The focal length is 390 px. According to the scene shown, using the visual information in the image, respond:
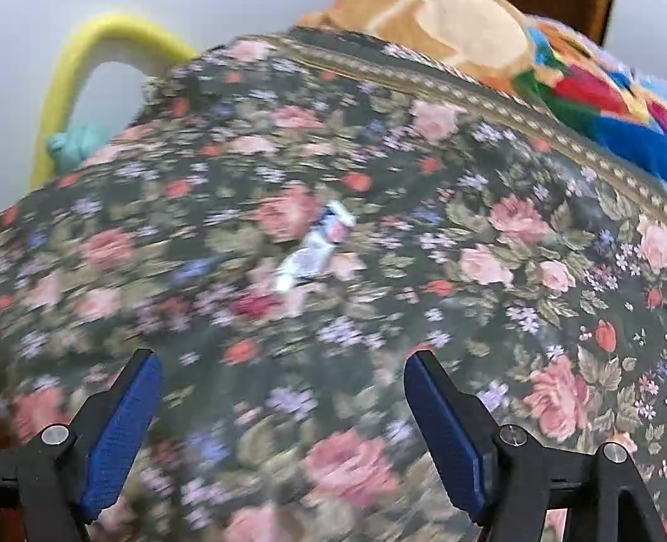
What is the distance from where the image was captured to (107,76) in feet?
2.63

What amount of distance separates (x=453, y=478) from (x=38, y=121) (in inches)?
42.23

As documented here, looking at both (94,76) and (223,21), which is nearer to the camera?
(94,76)

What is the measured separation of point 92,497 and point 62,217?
330 mm

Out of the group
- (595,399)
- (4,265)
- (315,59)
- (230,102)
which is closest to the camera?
(595,399)

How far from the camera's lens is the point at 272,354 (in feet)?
0.85

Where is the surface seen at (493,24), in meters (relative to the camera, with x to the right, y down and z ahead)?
(0.254, -0.360, 0.461)

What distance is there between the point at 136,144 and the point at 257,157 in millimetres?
145

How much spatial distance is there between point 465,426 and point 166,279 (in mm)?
234

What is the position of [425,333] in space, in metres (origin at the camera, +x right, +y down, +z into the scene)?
(0.067, 0.045, 0.272)

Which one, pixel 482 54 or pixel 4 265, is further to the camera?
pixel 482 54

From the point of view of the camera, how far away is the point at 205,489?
200mm

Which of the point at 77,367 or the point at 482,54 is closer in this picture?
the point at 77,367

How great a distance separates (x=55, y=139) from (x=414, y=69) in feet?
2.46

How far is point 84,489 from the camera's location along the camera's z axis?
5.6cm

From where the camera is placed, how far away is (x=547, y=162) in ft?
1.09

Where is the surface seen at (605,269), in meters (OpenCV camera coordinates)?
(0.256, 0.001, 0.297)

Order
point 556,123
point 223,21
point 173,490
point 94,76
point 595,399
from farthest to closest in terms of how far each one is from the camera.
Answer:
1. point 223,21
2. point 94,76
3. point 556,123
4. point 595,399
5. point 173,490

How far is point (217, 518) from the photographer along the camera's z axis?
18.8cm

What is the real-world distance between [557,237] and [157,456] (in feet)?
1.23

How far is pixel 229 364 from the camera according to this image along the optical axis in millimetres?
254

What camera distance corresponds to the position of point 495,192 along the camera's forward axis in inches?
13.50

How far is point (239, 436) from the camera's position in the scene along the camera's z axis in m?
0.23
